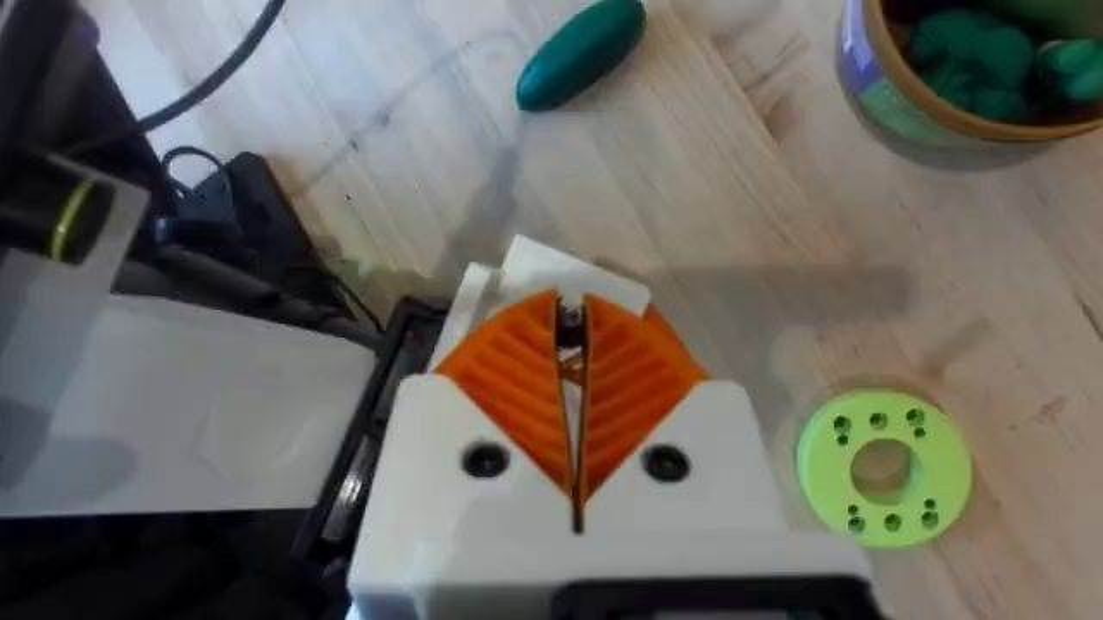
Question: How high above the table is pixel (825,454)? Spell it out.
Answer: fifteen millimetres

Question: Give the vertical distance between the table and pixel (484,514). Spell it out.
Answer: three hundred twelve millimetres

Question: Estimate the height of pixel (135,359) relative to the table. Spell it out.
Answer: two hundred fifty millimetres

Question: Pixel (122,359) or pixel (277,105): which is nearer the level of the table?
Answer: pixel (277,105)

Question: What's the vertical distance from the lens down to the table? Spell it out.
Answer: three hundred ninety-three millimetres

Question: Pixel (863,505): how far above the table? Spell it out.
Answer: eighteen millimetres

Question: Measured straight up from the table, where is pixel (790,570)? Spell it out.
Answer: three hundred seventeen millimetres

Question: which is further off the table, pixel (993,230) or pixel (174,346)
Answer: pixel (174,346)

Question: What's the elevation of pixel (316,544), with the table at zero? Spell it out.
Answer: one hundred ninety-three millimetres

